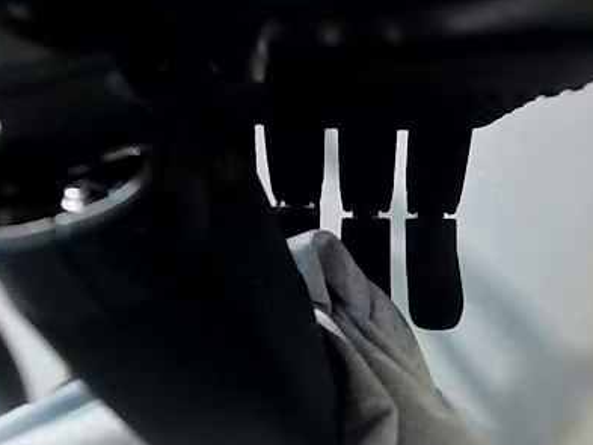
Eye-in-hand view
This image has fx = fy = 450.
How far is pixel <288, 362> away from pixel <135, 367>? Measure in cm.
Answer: 2.2 centimetres
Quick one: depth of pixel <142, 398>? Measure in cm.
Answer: 6.9 centimetres
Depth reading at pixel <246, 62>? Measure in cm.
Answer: 6.4 centimetres
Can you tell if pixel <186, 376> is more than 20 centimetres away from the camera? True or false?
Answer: false
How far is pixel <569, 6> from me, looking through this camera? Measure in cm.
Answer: 6.2 centimetres
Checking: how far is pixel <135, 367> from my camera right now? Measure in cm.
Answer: 6.6 centimetres
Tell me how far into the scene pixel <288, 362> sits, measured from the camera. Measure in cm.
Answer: 7.2 centimetres
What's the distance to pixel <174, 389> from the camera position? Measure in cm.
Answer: 6.8 centimetres
